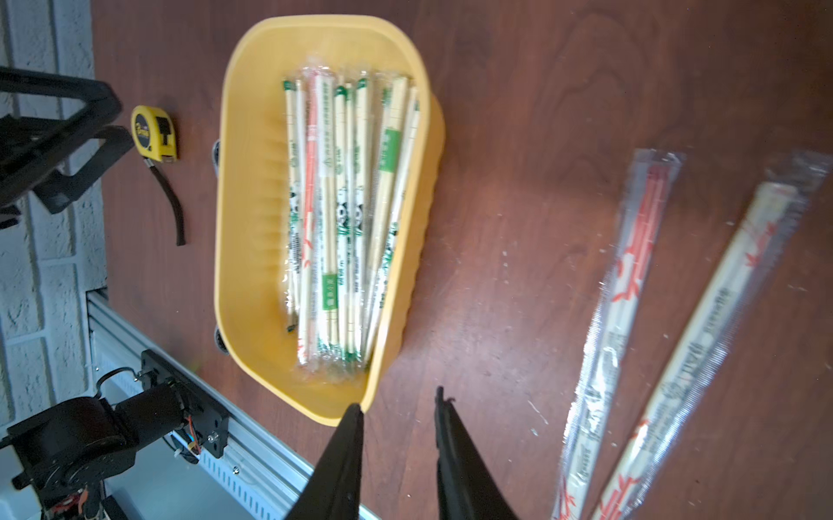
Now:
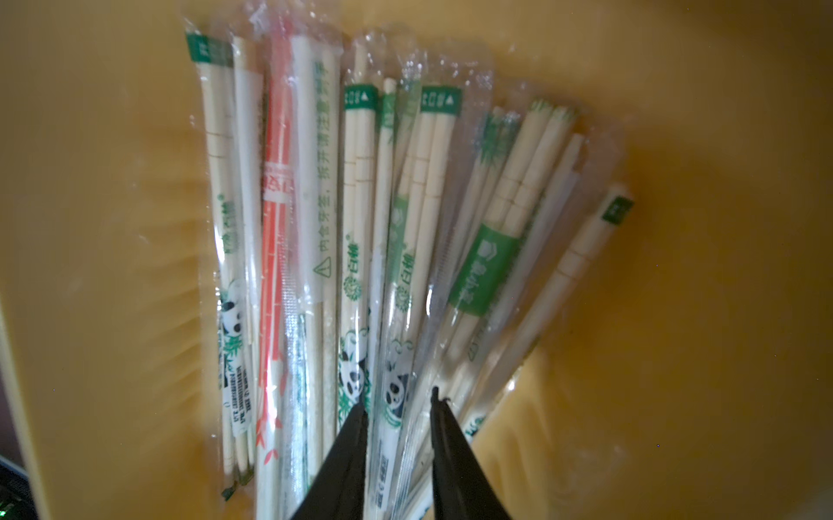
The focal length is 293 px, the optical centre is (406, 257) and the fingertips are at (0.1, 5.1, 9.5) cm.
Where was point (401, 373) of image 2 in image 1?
[359, 204]
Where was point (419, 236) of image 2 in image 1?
[361, 138]
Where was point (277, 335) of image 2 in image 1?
[311, 199]
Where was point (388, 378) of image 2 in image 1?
[355, 210]
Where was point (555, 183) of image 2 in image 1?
[409, 107]
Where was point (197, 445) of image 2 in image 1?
[274, 301]
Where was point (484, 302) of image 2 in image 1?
[391, 164]
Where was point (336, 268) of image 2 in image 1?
[333, 162]
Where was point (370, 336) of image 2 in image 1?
[347, 190]
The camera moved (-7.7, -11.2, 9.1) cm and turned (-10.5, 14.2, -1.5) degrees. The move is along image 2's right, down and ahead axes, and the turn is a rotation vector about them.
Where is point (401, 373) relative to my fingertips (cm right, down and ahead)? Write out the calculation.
Match in image 1: (359, 204)
Lens distortion: small
Without the rotation = (359, 204) rotated by (10.5, -14.2, 1.5) degrees = (277, 137)
Shift in y = 137 - 373 = -236 px
Pixels from centre = 137 - 257 = -120 px
Depth = (focal length * move down - pixels from centre * move ahead) / shift = (293 * (-11.2) - (-120) * 9.1) / (-236) = (-3281.6 - (-1092)) / (-236) = -2189.6 / (-236) = 9.3 cm
Right of the camera: about -0.2 cm
Down from the camera: about 3.4 cm
From the fingertips = (right, down, depth) - fingertips = (-0.2, 3.4, 9.3) - (0.1, 5.1, 9.5) = (-0.3, -1.7, -0.2) cm
Between the fingers? maybe
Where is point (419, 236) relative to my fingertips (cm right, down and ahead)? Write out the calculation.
Match in image 1: (361, 138)
Lens distortion: small, but non-square pixels can throw off triangulation
Estimated depth: about 8.8 cm
Right of the camera = (x - centre x) * depth / focal length = (419 - 406) * 8.8 / 293 = 0.4 cm
Down from the camera = (y - centre y) * depth / focal length = (236 - 257) * 8.8 / 293 = -0.6 cm
From the fingertips = (right, down, depth) - fingertips = (0.4, -0.6, 8.8) - (0.1, 5.1, 9.5) = (0.3, -5.7, -0.7) cm
Between the fingers? no
